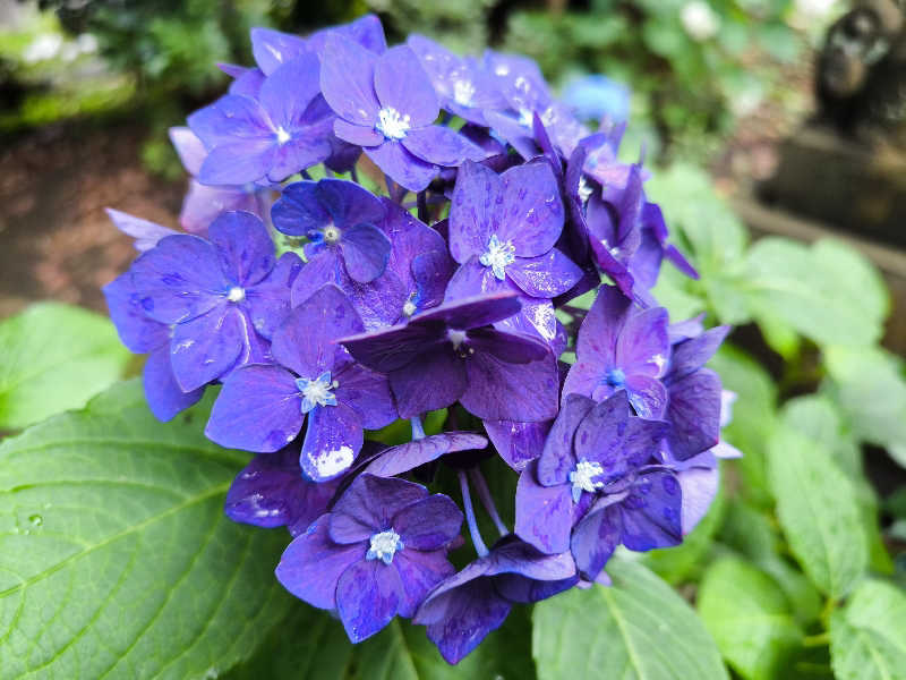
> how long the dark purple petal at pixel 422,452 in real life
1.0 in.
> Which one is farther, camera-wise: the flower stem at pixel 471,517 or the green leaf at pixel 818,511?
The green leaf.
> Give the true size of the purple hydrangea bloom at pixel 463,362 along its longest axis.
1.9 in.
